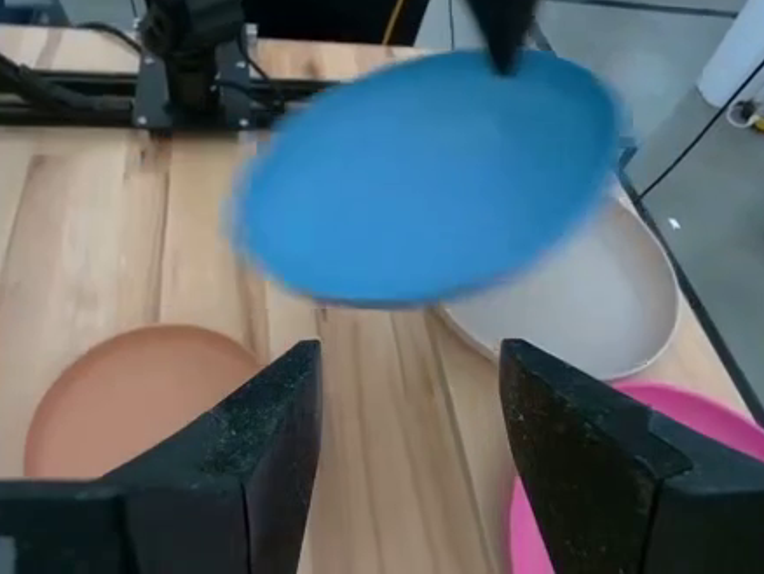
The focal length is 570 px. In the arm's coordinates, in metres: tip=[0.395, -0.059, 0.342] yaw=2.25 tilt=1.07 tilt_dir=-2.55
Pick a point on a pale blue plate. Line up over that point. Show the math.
Pale blue plate: pixel (424, 180)
Going straight down, the gripper lands: below the image
Error right in the image ≈ 0.040 m
Error up in the image ≈ 0.183 m
Image right, in the arm's axes = (cos(yaw), sin(yaw)) = (cos(2.25), sin(2.25)) = (-0.628, 0.778)
Image up, in the arm's axes = (-sin(yaw), cos(yaw)) = (-0.778, -0.628)
Move = error right * image right + error up * image up = 0.040 * (-0.628, 0.778) + 0.183 * (-0.778, -0.628) = (-0.167, -0.084) m
Goal = tip + move = (0.395, -0.059) + (-0.167, -0.084) = (0.228, -0.143) m
Distance to move = sqrt((-0.167)^2 + (-0.084)^2) = 0.187 m
Lined up before moving (within 0.02 m)? 0.187 >= 0.02, so no
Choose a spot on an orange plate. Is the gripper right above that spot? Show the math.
Orange plate: pixel (161, 372)
Going straight down, the gripper lands: below the image
Error right in the image ≈ -0.126 m
Error up in the image ≈ 0.175 m
Image right, in the arm's axes = (cos(yaw), sin(yaw)) = (cos(2.25), sin(2.25)) = (-0.628, 0.778)
Image up, in the arm's axes = (-sin(yaw), cos(yaw)) = (-0.778, -0.628)
Move = error right * image right + error up * image up = -0.126 * (-0.628, 0.778) + 0.175 * (-0.778, -0.628) = (-0.057, -0.208) m
Goal = tip + move = (0.395, -0.059) + (-0.057, -0.208) = (0.338, -0.267) m
Distance to move = sqrt((-0.057)^2 + (-0.208)^2) = 0.216 m
Lined up (within 0.02 m)? 0.216 >= 0.02, so no
